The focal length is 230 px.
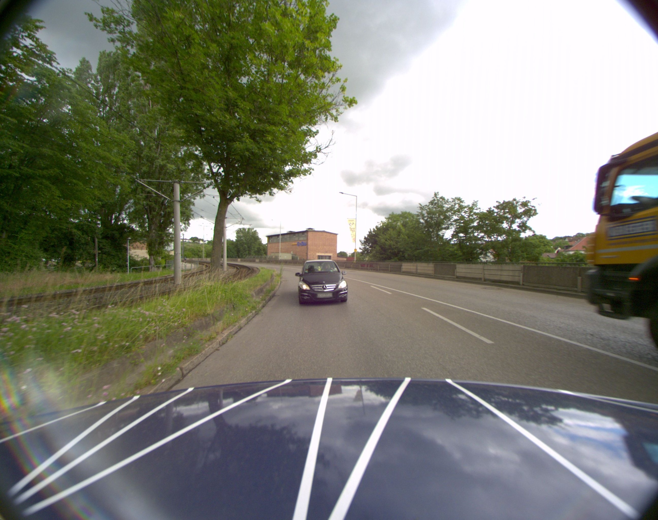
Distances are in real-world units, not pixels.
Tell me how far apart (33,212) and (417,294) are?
76.3 ft

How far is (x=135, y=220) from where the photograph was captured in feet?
84.7

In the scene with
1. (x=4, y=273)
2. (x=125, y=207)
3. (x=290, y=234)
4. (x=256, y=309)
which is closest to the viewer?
(x=256, y=309)

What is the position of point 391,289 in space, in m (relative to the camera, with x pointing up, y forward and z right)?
(-1.40, 11.99, 3.15)

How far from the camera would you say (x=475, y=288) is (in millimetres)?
11413

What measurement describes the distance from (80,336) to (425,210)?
93.5 ft

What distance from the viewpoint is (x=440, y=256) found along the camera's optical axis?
25.7 meters

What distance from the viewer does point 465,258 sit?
2309 cm

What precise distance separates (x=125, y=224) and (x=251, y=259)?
1492 inches

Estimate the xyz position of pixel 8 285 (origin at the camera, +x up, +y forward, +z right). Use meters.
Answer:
(-1.14, 11.69, -16.28)

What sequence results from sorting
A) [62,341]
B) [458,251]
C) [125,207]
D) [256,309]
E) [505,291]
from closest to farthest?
[62,341]
[256,309]
[505,291]
[458,251]
[125,207]

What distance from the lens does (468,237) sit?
71.0 feet

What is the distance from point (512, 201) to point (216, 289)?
79.5 feet

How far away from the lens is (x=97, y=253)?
24.5 meters

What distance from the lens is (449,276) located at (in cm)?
1499

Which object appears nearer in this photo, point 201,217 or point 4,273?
point 4,273

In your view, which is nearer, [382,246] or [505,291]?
[505,291]

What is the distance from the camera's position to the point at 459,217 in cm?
2446

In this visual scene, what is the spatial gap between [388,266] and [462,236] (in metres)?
11.3

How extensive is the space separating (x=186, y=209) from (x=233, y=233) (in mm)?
14166

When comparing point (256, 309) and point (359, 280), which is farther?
point (359, 280)

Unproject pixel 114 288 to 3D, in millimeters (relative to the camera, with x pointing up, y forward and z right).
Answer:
(-1514, 13641, -12754)

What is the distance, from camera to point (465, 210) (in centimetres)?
2331
